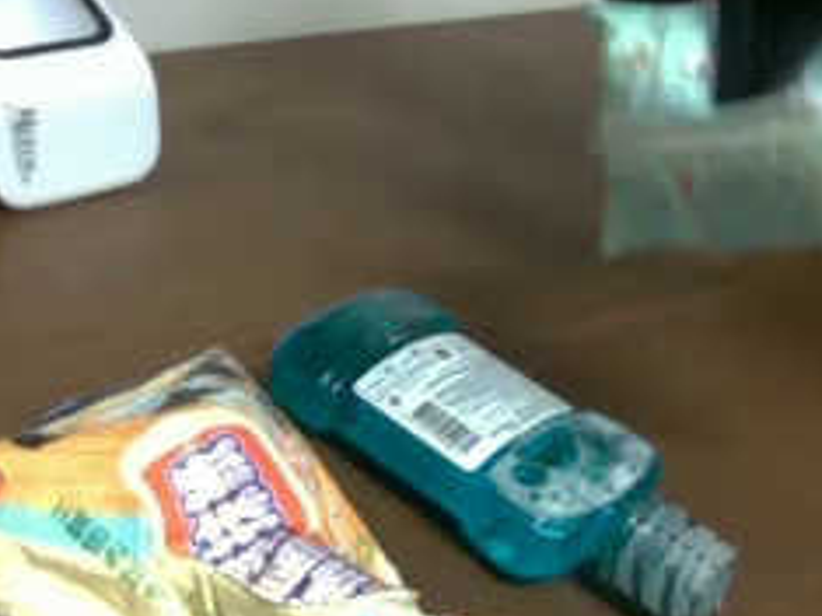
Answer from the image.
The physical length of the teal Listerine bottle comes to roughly 173 mm.
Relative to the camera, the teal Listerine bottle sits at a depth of 367 mm.
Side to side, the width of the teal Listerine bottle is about 55 mm.
